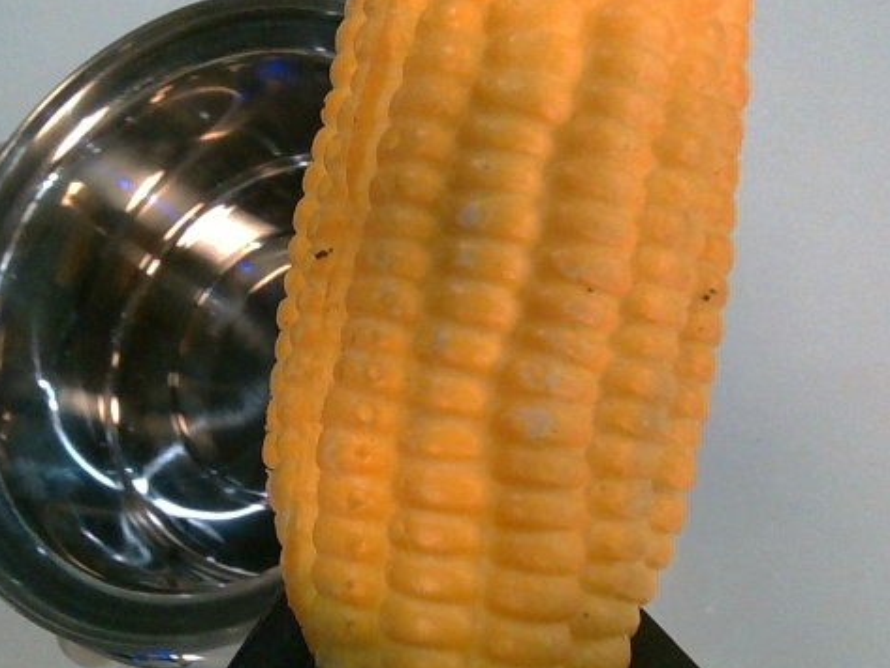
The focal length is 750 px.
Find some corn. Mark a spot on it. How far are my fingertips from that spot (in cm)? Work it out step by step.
Where the fingertips would meet: pixel (439, 549), depth ≈ 10.0 cm
Corn: pixel (507, 283), depth ≈ 6.7 cm
Ahead = object depth - fingertip depth = 6.7 - 10.0 = -3.3 cm
Right of the fingertips ≈ 0.3 cm
Down from the fingertips ≈ -3.1 cm
Total distance = √(ahead² + right² + down²) = √((-3.3)² + 0.3² + (-3.1)²) = 4.5 cm
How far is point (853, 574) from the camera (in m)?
0.281
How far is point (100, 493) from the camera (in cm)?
32.8
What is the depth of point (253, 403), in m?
0.362
